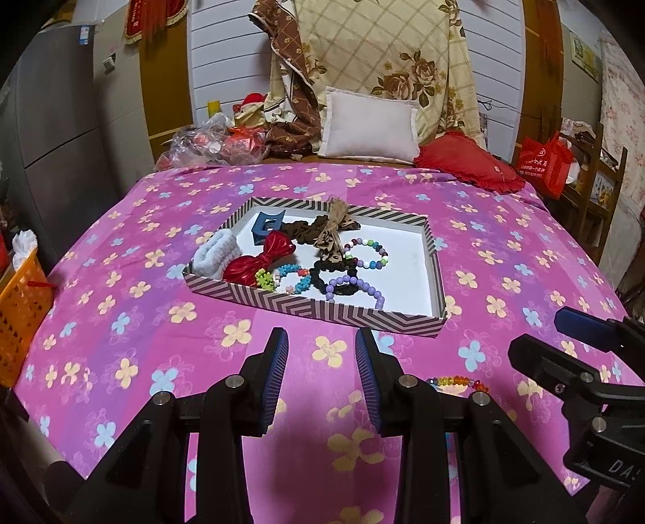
[request] Depth check: which is nearer the camera, pixel (306, 266) or pixel (318, 109)?
(a) pixel (318, 109) (b) pixel (306, 266)
[reply] b
[request] what is distance of pixel (400, 396) to the camera
(a) 1.3 in (b) 0.6 in (c) 2.9 in
[reply] c
[request] Where along the depth axis is pixel (112, 299), counting from the camera?
(a) 11.9 in (b) 25.2 in
[reply] a
[request] Tell me how far into the scene pixel (150, 147) sits, measured from the camera.
(a) 43.3 in (b) 79.2 in
[reply] a
[request] Could you figure out which of pixel (391, 77) and pixel (348, 217) is farther away?
(a) pixel (348, 217) (b) pixel (391, 77)
[reply] b
[request] Q: distance between pixel (400, 396) and pixel (391, 77)?
(a) 335.4 in (b) 174.1 in (c) 46.9 in (d) 90.4 in
[reply] c
[request] Measure how far pixel (348, 217) and pixel (318, 109) are from each other.
(a) 30.5 in (b) 55.1 in
[reply] a
